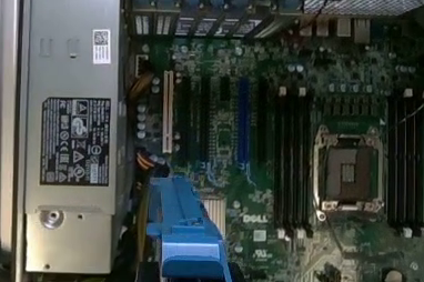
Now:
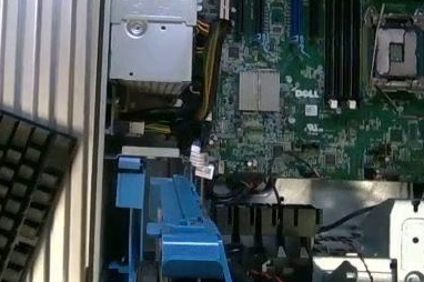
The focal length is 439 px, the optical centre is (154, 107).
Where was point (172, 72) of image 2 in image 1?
[92, 264]
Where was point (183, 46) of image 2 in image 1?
[102, 236]
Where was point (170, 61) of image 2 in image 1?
[89, 253]
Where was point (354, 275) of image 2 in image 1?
out of view
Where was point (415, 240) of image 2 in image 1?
out of view
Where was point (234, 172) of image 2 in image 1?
out of view
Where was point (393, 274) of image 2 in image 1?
out of view
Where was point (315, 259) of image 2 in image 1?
out of view
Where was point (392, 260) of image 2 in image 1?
out of view
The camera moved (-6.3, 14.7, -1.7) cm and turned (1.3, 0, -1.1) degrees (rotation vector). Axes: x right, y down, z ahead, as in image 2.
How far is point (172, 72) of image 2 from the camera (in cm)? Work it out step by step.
Match in image 1: (92, 264)
Lens distortion: small
With the camera's turn undone = (92, 264) rotated by (-1.3, 0, 1.1) degrees = (88, 274)
Disparity in y = 274 - 72 = 202 px
Pixels from centre = 274 - 107 = 167 px
Depth = (focal length * move down - pixels from centre * move ahead) / disparity = (439 * 14.7 - 167 * (-1.7)) / 202 = (6453.3 - (-283.9)) / 202 = 6737.2 / 202 = 33.4 cm
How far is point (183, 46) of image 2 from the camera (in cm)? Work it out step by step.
Match in image 1: (102, 236)
Lens distortion: small
With the camera's turn undone = (102, 236) rotated by (-1.3, 0, 1.1) degrees = (99, 246)
Disparity in y = 246 - 46 = 200 px
Pixels from centre = 246 - 107 = 139 px
Depth = (focal length * move down - pixels from centre * move ahead) / disparity = (439 * 14.7 - 139 * (-1.7)) / 200 = (6453.3 - (-236.3)) / 200 = 6689.6 / 200 = 33.4 cm
